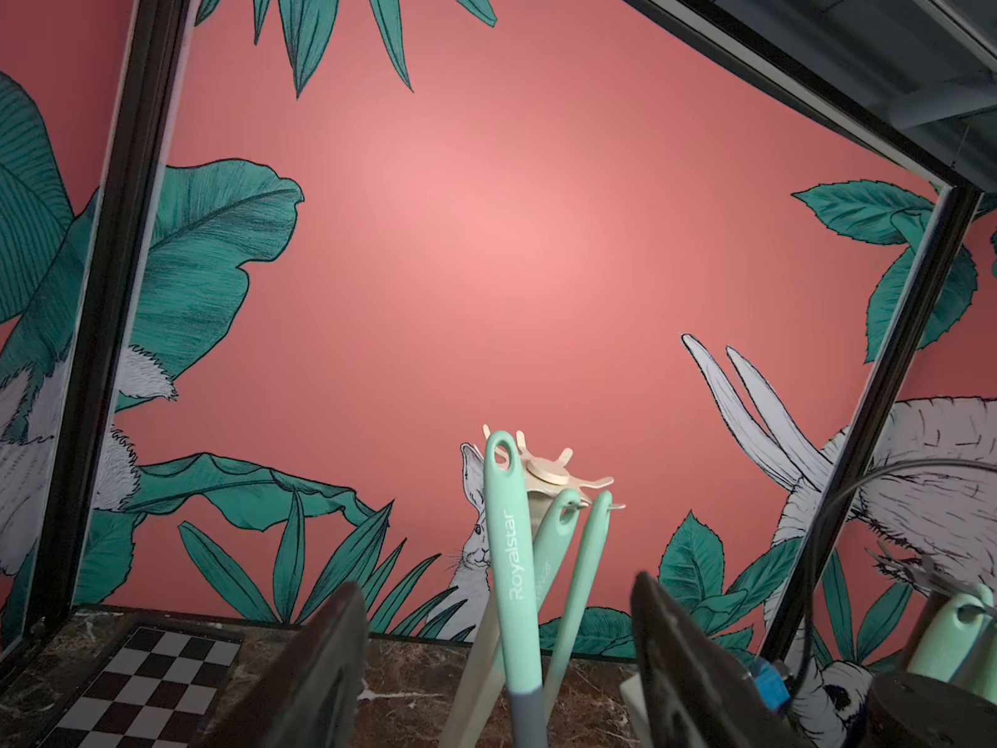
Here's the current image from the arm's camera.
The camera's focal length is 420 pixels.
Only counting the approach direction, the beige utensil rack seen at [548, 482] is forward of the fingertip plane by 131 millimeters.
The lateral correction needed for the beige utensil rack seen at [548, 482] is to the right.
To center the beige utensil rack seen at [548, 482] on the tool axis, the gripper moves 32 millimeters right and 84 millimeters down.
